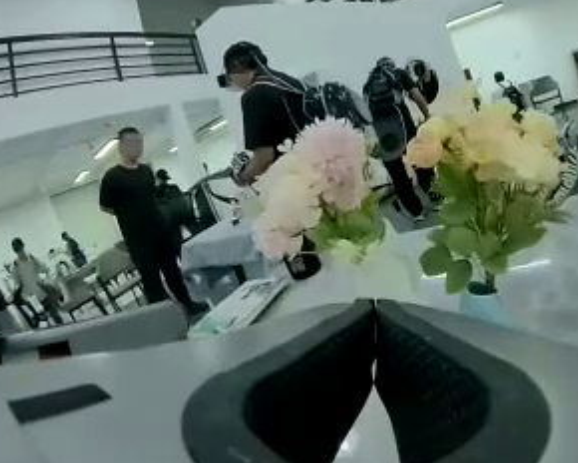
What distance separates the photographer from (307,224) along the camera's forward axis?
9.44 inches

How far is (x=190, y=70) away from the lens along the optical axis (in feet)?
15.560

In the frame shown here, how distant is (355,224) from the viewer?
27.2 cm

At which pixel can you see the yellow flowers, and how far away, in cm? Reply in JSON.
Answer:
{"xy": [489, 144], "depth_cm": 19.7}

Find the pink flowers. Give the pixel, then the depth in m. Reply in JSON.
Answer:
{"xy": [309, 184], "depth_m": 0.234}

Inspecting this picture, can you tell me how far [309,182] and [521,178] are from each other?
6.76 inches

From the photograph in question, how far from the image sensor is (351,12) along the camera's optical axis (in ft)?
9.951

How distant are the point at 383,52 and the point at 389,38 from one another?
195 millimetres

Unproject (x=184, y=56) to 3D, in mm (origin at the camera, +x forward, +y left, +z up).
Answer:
(4664, 1940, 2832)

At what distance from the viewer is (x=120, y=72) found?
3969mm

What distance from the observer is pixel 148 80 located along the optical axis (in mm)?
4140

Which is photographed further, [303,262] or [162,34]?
[162,34]

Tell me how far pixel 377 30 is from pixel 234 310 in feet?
11.809

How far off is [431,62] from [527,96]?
222.7 centimetres

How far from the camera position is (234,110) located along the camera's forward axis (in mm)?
4730

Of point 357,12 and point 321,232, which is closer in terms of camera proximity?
point 321,232

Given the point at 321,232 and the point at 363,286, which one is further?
the point at 363,286

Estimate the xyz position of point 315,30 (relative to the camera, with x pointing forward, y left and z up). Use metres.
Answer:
(3.315, -0.229, 2.535)

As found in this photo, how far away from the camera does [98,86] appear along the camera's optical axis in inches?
145.17
